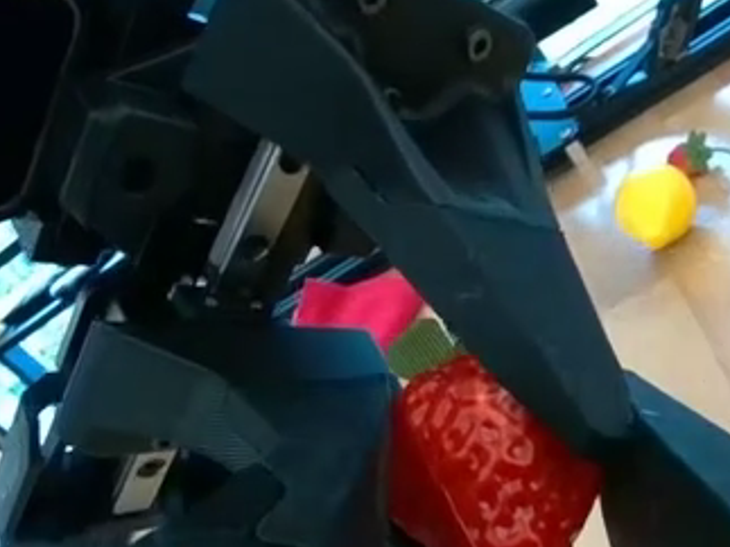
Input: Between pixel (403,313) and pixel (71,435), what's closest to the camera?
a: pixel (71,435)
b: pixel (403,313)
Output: a
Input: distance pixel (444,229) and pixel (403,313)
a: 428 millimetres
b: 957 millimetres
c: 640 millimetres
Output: a
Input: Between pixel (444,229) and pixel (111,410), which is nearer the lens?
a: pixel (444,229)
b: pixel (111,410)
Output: a
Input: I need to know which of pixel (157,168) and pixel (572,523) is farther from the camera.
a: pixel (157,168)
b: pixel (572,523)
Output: a
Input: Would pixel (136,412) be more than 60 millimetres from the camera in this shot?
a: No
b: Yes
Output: b
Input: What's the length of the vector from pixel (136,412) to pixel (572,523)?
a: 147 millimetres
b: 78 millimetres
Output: b
